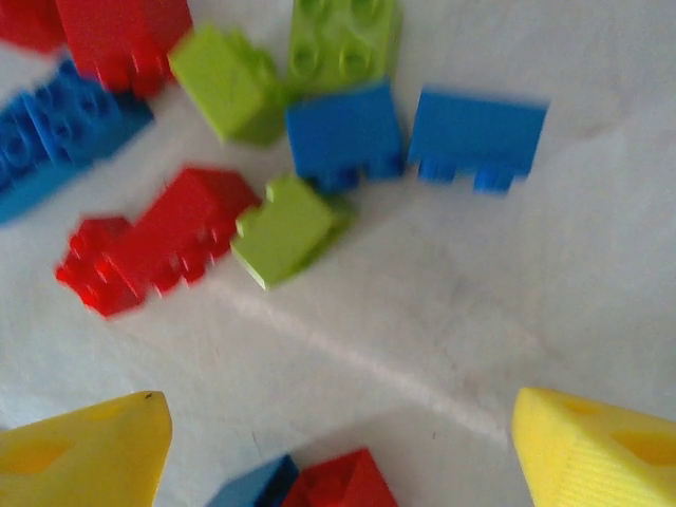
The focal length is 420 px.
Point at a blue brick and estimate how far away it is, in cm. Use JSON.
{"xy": [343, 134], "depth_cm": 11.7}
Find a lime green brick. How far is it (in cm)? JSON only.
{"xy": [287, 232], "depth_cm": 12.5}
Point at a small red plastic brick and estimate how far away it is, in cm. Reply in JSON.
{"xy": [349, 481], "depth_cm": 14.9}
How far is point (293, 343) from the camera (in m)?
0.17
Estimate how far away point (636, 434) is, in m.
0.07
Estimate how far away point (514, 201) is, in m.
0.13
